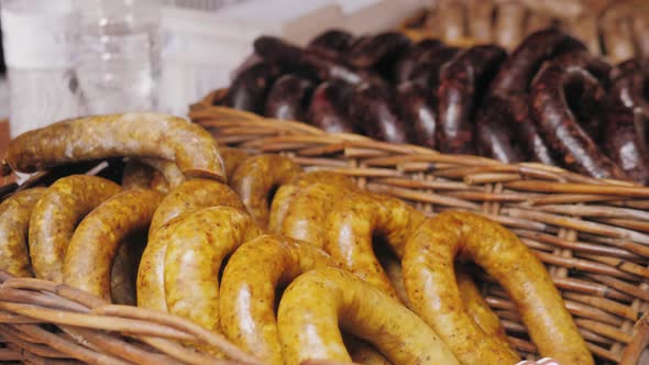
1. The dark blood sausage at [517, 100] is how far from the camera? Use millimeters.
932 millimeters
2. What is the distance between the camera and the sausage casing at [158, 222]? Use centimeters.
73.8 centimeters
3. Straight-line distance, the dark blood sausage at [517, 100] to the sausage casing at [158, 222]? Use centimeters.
36.0 centimeters
